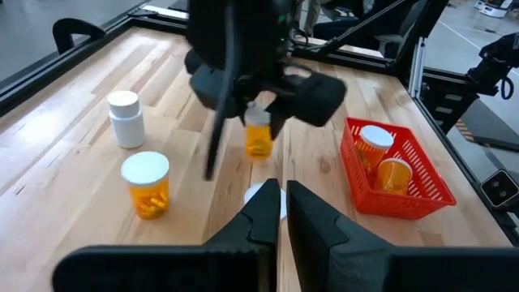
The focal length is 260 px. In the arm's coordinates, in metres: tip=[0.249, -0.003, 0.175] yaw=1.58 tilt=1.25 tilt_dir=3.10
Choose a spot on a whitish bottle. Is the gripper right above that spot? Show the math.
Whitish bottle: pixel (126, 119)
Going straight down, the gripper lands: below the picture
Error right in the picture ≈ -0.168 m
Error up in the picture ≈ 0.210 m
Picture right, in the arm's axes = (cos(yaw), sin(yaw)) = (cos(1.58), sin(1.58)) = (-0.009, 1.000)
Picture up, in the arm's axes = (-sin(yaw), cos(yaw)) = (-1.000, -0.009)
Move = error right * picture right + error up * picture up = -0.168 * (-0.009, 1.000) + 0.210 * (-1.000, -0.009) = (-0.208, -0.170) m
New position = tip + move = (0.249, -0.003) + (-0.208, -0.170) = (0.041, -0.173) m
Distance to move = sqrt((-0.208)^2 + (-0.170)^2) = 0.269 m
Lined up (within 0.02 m)? 0.269 >= 0.02, so no
